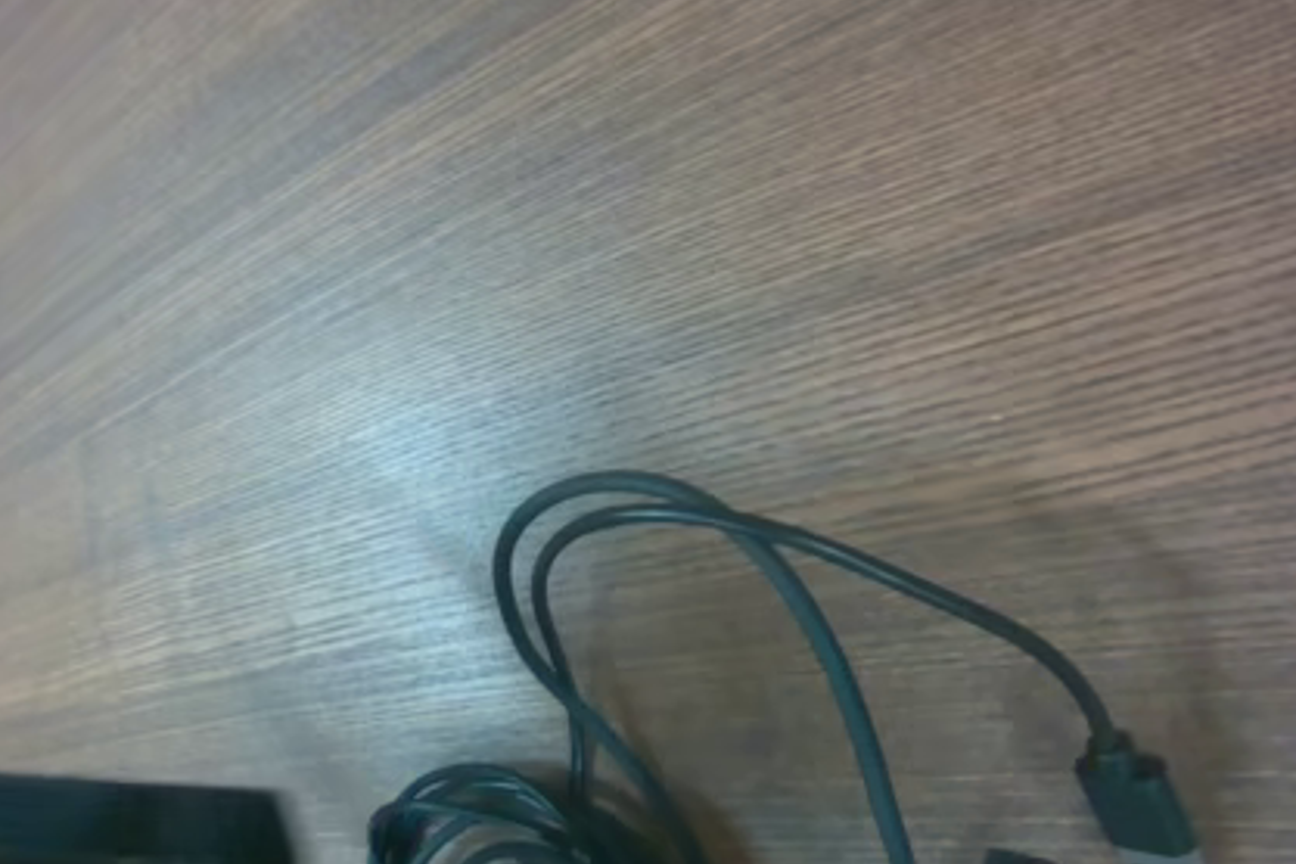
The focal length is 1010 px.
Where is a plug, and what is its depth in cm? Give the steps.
Location: (1120, 772)
Edges: (1108, 836), (1181, 803)
Size in pixels = sqrt((1181 - 1108)^2 + (836 - 803)^2) = 80 px
Real size: about 1.3 cm
Depth = focal length * real size / size in pixels = 1010 * 1.3 / 80 = 16.4 cm
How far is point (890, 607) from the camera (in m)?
0.211
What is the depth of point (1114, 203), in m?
0.188
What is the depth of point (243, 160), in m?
0.337
